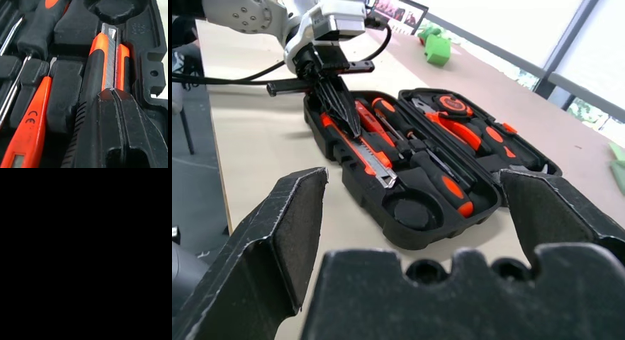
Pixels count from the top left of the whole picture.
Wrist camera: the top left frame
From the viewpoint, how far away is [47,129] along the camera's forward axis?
0.102 m

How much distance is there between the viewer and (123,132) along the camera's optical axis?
0.195 feet

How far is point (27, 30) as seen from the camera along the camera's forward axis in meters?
0.149

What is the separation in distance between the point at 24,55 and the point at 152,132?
0.110 m

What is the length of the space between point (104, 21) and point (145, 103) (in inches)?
3.42

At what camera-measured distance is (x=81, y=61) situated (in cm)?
13.9

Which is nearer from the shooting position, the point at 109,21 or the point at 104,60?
the point at 104,60

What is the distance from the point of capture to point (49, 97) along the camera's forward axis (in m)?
0.110

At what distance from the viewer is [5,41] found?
0.151 metres

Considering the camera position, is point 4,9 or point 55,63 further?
point 4,9

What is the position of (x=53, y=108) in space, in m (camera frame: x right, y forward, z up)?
(-0.017, 0.104, -0.014)

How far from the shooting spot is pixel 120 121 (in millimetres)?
64

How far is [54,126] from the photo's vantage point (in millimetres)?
101

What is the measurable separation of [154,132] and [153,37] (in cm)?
9.0

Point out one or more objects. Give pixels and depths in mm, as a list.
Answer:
- orange-and-black utility knife [106,61]: 116 mm

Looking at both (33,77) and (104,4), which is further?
(104,4)

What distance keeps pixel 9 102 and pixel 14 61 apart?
29 mm

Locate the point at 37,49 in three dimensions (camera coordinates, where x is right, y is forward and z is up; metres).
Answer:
(-0.033, 0.135, 0.024)
